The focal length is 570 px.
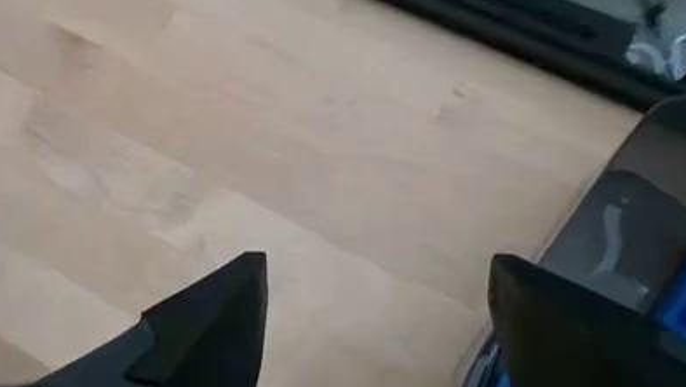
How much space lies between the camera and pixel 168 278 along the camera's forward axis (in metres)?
0.335

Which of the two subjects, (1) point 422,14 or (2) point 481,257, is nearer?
(2) point 481,257

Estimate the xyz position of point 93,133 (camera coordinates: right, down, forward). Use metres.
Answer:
(-0.163, -0.039, 0.361)

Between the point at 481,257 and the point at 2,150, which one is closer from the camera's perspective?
the point at 481,257

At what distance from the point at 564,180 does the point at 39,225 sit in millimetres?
325

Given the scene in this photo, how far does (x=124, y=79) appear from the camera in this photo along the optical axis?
1.215ft

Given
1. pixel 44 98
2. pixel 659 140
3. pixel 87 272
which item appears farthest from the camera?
pixel 44 98

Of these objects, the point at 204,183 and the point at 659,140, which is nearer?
the point at 659,140

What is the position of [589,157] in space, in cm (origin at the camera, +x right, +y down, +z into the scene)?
(14.9, -2.2, 34.2)

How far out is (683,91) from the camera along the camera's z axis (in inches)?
12.98

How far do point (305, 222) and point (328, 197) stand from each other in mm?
20

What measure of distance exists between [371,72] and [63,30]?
21.7 centimetres

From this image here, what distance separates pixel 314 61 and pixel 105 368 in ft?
1.065

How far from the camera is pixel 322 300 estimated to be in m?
0.328

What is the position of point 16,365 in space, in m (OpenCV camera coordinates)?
(-0.191, 0.100, 0.325)

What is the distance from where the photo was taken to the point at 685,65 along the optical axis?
1.253 meters

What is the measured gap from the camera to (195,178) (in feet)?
1.149

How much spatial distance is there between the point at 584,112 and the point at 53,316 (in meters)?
0.346

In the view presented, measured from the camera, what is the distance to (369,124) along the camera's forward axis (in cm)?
35.4

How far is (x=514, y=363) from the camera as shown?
3.80 inches

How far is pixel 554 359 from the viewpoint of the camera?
0.083 m

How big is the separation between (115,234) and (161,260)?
0.034 m

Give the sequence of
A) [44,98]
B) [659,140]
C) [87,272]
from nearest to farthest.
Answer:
[659,140], [87,272], [44,98]
